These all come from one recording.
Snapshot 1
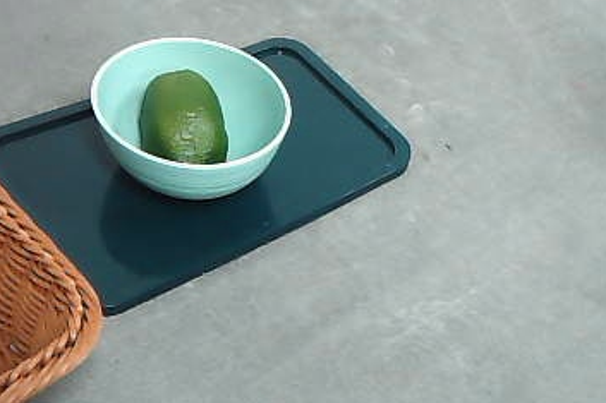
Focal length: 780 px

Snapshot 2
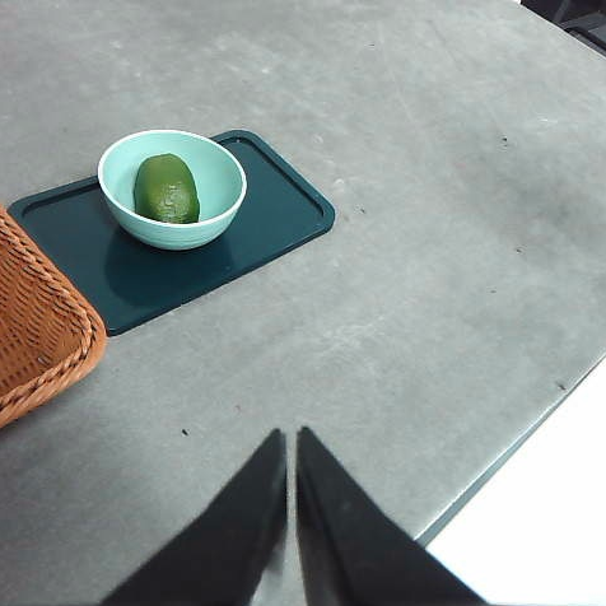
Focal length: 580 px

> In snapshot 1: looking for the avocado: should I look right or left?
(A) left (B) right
(A)
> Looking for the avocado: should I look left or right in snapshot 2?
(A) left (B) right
(A)
